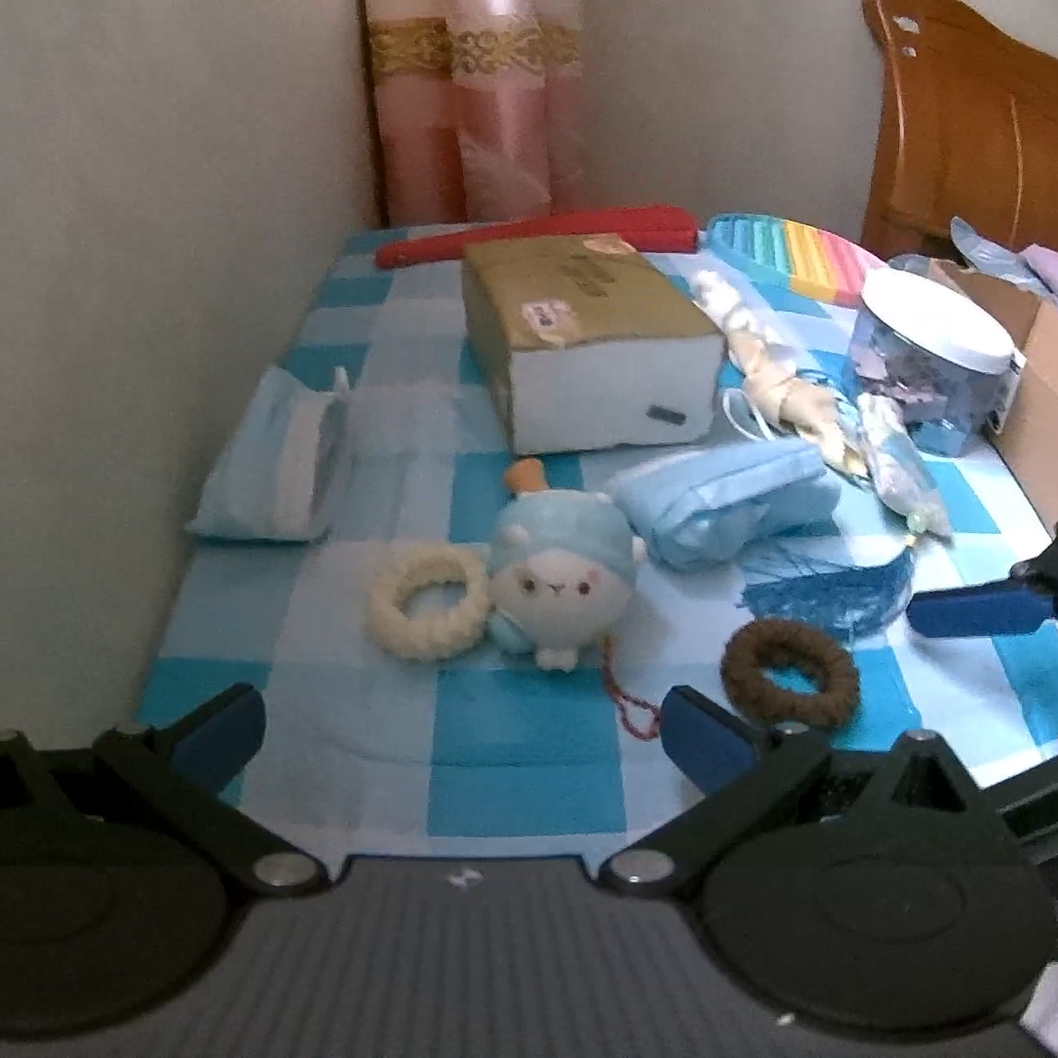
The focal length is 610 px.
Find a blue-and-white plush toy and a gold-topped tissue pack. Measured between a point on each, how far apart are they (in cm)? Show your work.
Blue-and-white plush toy: at (557, 583), depth: about 16.5 cm
Gold-topped tissue pack: at (585, 343), depth: about 21.9 cm
Difference across the image: about 8.9 cm
Depth difference = 21.9 - 16.5 = 5.4 cm
Total distance = sqrt(difference across the image^2 + depth difference^2) = sqrt(8.9^2 + 5.4^2) = 10.4 cm
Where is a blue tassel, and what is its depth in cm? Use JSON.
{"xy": [829, 591], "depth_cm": 19.7}
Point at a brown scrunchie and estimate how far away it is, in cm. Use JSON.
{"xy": [789, 672], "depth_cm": 17.5}
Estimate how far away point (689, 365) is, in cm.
23.0
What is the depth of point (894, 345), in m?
0.242
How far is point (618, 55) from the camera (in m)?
0.814
